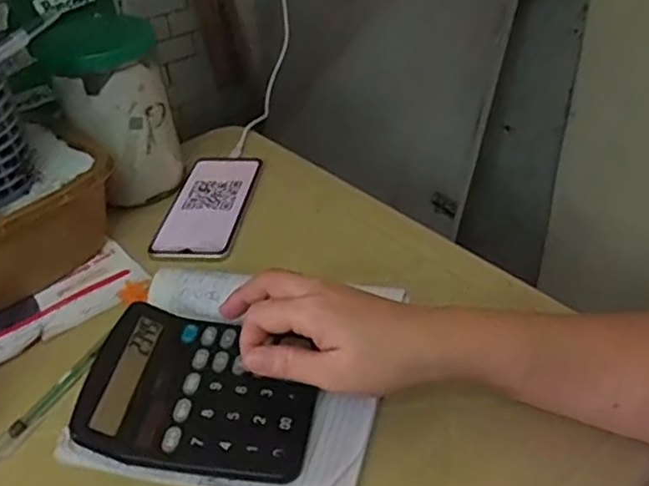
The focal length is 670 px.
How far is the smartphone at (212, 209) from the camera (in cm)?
65.3
